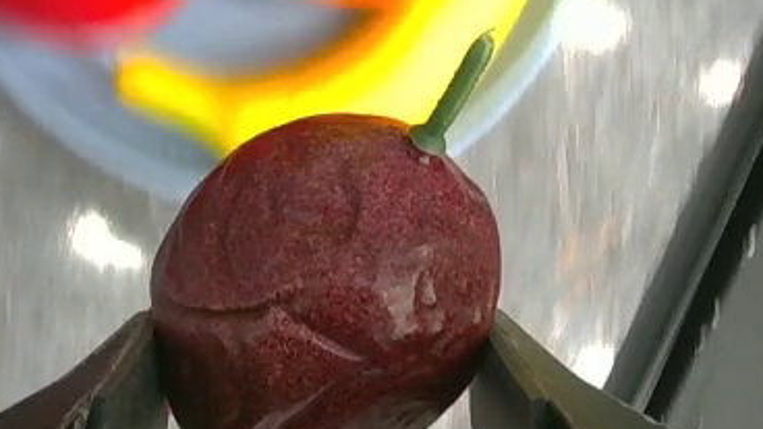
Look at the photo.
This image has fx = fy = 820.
What gripper opening do I need for the dark purple plum located at <326, 299> (millimeters)? No need to be exact. 63mm.
between the dark purple plum located at <326, 299> and the light-blue plate located at <73, 112> which is further from camera The light-blue plate.
